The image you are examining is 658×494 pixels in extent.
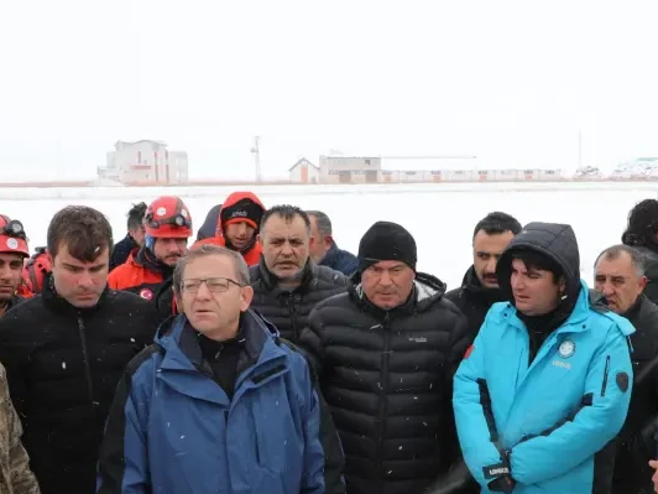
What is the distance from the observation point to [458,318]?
3.61 m

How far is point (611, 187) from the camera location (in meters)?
26.0

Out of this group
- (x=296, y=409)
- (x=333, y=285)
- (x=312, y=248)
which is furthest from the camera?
(x=312, y=248)

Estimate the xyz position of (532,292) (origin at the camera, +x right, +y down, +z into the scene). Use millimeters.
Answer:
(751, 169, 3178)

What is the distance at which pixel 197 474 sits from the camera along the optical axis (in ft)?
9.40

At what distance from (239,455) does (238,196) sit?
220 cm

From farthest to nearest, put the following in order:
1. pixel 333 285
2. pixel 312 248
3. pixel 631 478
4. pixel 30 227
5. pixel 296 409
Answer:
pixel 30 227 → pixel 312 248 → pixel 333 285 → pixel 631 478 → pixel 296 409

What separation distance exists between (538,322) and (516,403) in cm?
31

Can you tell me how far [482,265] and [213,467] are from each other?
1.89m

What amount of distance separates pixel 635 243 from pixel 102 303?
3.34 meters

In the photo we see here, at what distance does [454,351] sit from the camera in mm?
3542

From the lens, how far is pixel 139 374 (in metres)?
3.00

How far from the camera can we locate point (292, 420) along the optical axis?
2998 mm

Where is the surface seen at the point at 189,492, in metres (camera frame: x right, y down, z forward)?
(-0.45, 0.80, 2.87)

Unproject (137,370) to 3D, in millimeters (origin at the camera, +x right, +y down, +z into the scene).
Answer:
(-633, 423, 3030)

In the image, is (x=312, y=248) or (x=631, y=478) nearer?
(x=631, y=478)

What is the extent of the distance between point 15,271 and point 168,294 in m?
0.63

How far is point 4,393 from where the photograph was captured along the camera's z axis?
10.2ft

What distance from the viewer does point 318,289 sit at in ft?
14.0

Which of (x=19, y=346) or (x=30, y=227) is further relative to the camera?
(x=30, y=227)

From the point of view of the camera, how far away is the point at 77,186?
1093 inches

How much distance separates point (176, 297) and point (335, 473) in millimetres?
866
